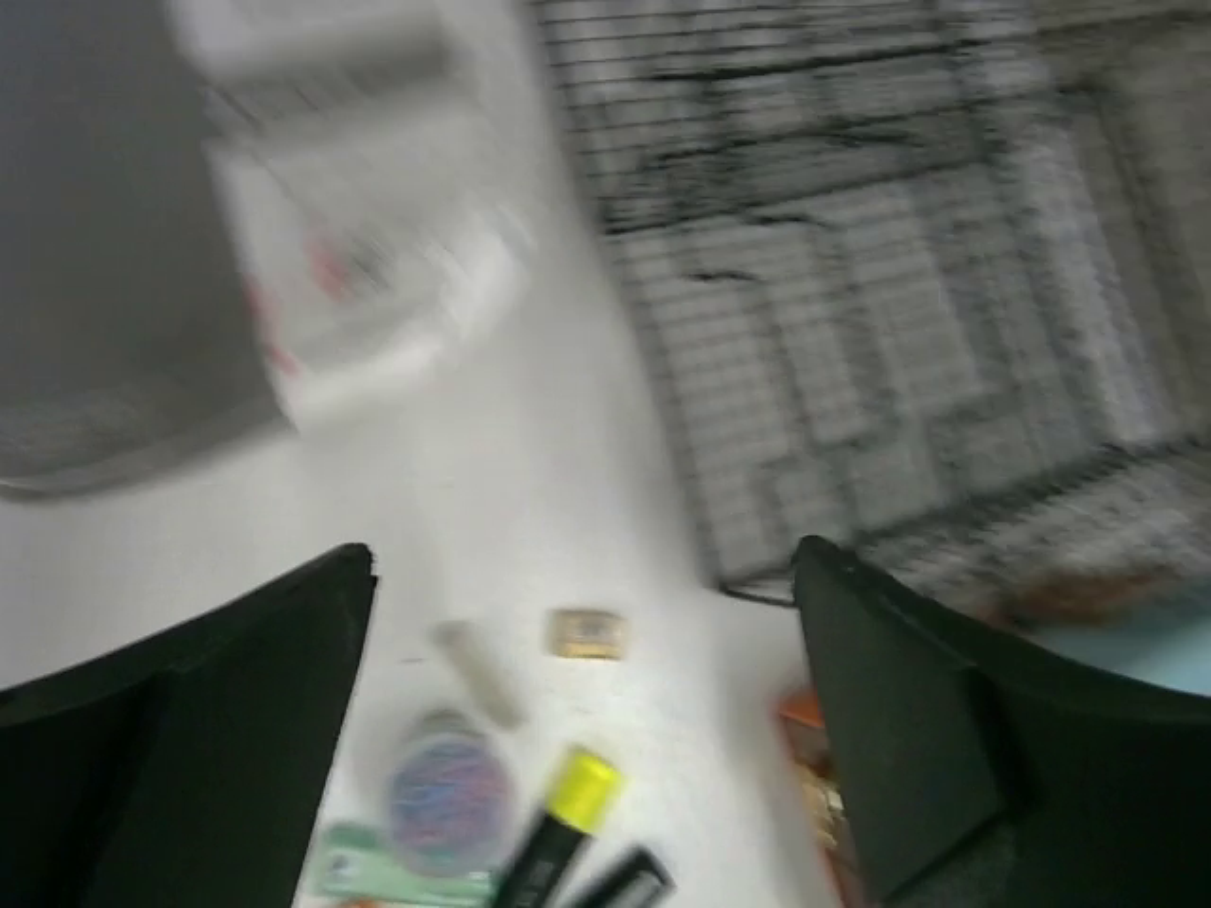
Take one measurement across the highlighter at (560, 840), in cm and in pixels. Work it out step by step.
Real span: about 2.5 cm
Edge pixels: (533, 826), (578, 850)
Apparent span = sqrt((578 - 533)^2 + (850 - 826)^2) = 51 px
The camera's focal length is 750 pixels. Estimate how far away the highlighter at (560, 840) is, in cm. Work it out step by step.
Distance from the camera = focal length * real span / apparent span = 750 * 2.5 / 51 = 36.8 cm
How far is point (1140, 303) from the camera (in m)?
0.513
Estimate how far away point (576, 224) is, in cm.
42.6
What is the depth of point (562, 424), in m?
0.406
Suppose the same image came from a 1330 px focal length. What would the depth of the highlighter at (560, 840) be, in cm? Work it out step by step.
Distance from the camera = focal length * real span / apparent span = 1330 * 2.5 / 51 = 65.2 cm
